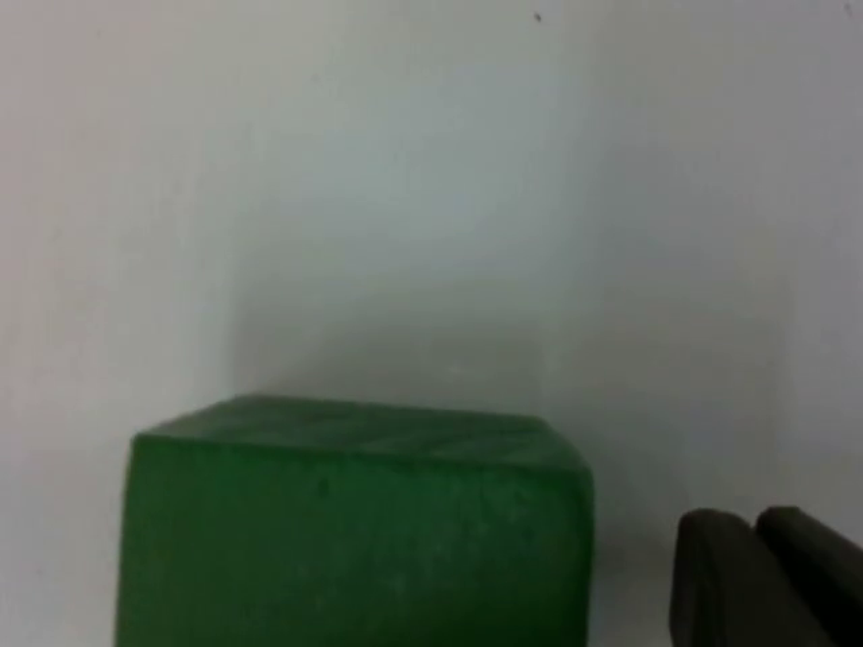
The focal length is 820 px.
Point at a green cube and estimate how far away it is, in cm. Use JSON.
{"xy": [359, 534], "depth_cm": 8.5}
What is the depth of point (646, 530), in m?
0.134
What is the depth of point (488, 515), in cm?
8.5
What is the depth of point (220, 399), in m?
0.136
